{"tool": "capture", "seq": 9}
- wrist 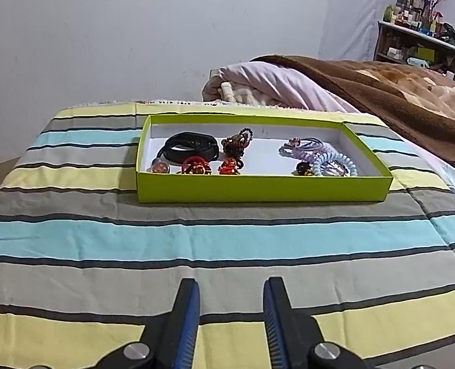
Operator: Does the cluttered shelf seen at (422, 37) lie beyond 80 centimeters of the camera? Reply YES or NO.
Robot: YES
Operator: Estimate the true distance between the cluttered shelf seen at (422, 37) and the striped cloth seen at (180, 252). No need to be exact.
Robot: 254 centimeters
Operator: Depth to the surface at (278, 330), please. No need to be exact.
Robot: 9 centimeters
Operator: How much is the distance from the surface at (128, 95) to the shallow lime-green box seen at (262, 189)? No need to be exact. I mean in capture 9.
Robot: 121 centimeters
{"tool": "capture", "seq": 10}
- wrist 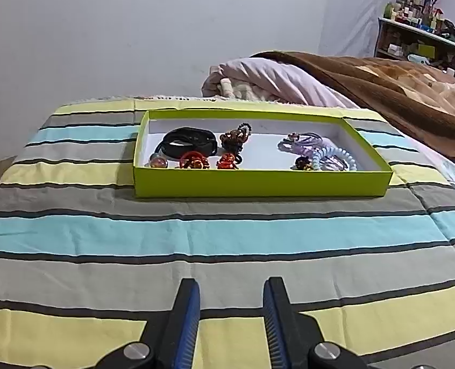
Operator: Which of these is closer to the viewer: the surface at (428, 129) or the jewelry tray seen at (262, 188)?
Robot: The jewelry tray seen at (262, 188)
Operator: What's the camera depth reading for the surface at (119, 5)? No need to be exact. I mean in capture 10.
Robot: 113 centimeters
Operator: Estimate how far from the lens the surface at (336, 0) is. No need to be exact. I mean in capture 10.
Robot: 177 centimeters
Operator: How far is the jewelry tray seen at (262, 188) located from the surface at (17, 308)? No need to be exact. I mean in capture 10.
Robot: 24 centimeters
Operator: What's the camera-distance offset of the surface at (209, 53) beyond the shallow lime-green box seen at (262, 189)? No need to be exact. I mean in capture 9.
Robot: 117 centimeters
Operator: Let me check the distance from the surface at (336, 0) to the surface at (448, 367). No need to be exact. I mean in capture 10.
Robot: 213 centimeters
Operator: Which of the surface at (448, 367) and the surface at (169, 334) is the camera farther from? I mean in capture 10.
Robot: The surface at (448, 367)
